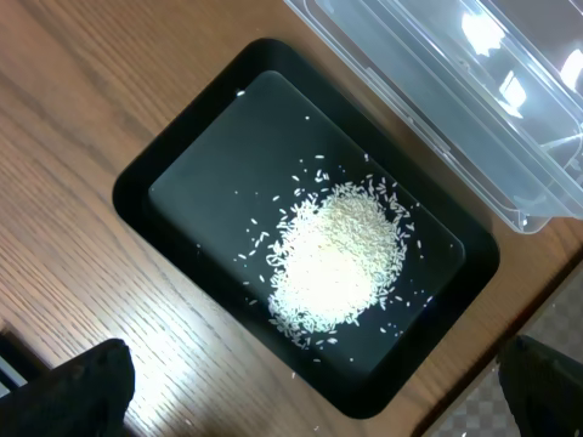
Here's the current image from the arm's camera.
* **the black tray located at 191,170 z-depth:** 34 centimeters
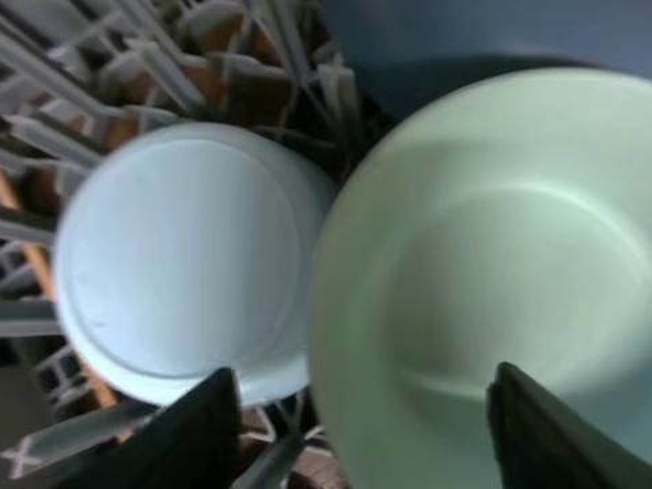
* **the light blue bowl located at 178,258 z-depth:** 15 centimeters
